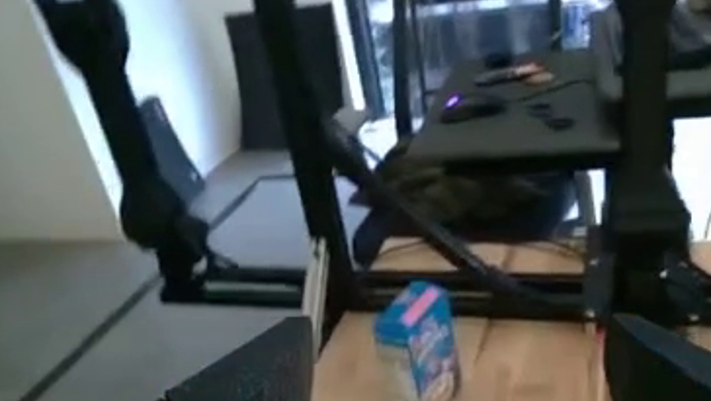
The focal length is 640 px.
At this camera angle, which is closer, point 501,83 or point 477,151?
point 477,151

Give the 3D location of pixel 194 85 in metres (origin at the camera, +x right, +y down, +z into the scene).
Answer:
(-0.969, -0.697, 3.980)

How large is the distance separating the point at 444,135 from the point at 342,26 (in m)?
2.735

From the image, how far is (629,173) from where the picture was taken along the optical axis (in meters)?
0.615

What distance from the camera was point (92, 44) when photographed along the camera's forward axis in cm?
78.0

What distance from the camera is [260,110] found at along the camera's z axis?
425.6 centimetres

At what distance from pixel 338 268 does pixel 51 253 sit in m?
2.906

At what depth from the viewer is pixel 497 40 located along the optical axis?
1.701 meters

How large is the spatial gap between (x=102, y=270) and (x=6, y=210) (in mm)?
835

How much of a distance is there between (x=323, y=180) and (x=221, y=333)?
174.7 cm

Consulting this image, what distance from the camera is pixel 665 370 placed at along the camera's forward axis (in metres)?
0.080

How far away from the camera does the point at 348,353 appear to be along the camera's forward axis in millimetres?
743

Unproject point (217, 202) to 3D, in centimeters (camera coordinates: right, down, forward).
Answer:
(-75.9, 1.5, 361.4)

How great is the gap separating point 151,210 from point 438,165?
482 mm

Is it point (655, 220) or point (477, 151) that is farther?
point (477, 151)

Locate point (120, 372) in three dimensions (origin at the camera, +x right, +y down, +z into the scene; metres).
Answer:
(-0.817, 0.602, 2.246)

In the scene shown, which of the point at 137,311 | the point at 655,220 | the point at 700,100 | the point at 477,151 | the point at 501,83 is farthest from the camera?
the point at 137,311

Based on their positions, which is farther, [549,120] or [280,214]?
[280,214]

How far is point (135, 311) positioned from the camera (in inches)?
102.59

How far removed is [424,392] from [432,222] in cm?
20.7

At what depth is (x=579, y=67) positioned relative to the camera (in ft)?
4.418

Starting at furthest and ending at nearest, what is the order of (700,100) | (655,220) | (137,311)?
(137,311), (700,100), (655,220)

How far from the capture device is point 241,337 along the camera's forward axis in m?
2.297
